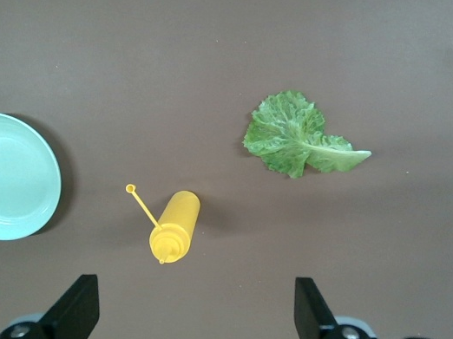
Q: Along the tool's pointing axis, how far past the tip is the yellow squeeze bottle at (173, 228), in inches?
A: 8.6 in
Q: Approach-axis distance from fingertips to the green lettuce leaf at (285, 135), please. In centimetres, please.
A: 32.8 cm
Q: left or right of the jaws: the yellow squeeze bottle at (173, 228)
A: left
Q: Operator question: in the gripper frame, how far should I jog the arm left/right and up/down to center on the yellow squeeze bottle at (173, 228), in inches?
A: 1.6 in to the left and 1.6 in down
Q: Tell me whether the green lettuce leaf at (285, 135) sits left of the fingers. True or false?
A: false
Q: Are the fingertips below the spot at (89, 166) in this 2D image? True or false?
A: true
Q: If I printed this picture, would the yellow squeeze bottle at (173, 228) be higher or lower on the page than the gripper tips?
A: higher
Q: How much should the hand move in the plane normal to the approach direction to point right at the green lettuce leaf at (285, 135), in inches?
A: 4.2 in to the right and 2.4 in up
